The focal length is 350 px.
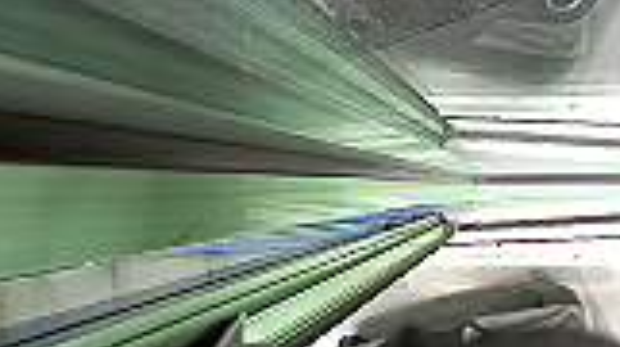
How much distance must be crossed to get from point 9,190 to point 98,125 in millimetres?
51

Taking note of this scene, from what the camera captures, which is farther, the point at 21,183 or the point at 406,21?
the point at 406,21

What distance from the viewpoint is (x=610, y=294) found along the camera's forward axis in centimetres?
80.4

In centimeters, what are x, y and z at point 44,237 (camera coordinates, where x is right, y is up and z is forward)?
(-10.7, -2.6, 14.1)

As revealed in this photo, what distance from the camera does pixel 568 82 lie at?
833 millimetres

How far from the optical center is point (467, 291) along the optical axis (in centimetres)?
93.7

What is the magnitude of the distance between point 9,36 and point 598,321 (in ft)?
3.69

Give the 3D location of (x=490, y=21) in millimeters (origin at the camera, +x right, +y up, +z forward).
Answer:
(474, 400, 909)

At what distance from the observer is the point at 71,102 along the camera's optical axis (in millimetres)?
160

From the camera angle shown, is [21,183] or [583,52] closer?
[21,183]

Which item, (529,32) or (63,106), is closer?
(63,106)

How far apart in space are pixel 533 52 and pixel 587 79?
0.14m

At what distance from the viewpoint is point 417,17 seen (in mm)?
971

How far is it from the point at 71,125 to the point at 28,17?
0.05 m

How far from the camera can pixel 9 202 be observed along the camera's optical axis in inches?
4.97

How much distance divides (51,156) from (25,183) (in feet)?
0.05

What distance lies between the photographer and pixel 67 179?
0.464 ft

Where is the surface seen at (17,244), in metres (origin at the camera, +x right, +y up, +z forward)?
(-0.113, -0.028, 0.135)

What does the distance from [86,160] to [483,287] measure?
1.00 m

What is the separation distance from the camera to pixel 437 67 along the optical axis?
38.10 inches

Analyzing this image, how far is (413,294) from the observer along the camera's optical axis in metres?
1.00
